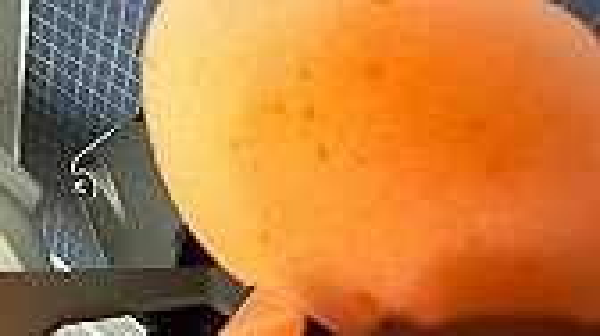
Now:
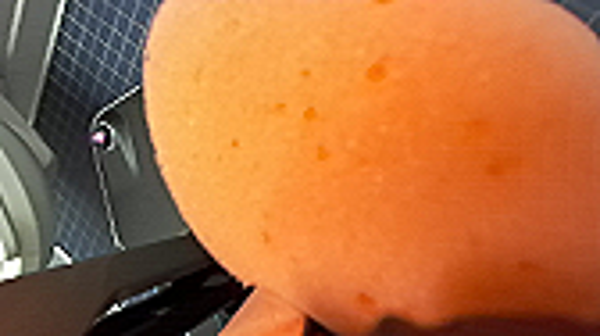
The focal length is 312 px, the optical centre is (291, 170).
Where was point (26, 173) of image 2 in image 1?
[12, 226]
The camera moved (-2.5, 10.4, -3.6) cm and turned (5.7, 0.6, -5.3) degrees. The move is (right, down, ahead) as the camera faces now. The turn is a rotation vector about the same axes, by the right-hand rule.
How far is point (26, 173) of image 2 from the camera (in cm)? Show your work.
In image 1: (12, 226)
Lens distortion: small
Without the rotation = (12, 226) rotated by (-5.7, -0.6, 5.3) degrees = (-5, 232)
Parallax in y = 232 − 173 = 59 px
Pixels from centre = 232 − 170 = 62 px
Depth = (focal length × move down − pixels from centre × move ahead) / parallax = (312 × 10.4 − 62 × (-3.6)) / 59 = (3244.8 − (-223.2)) / 59 = 3468 / 59 = 58.8 cm
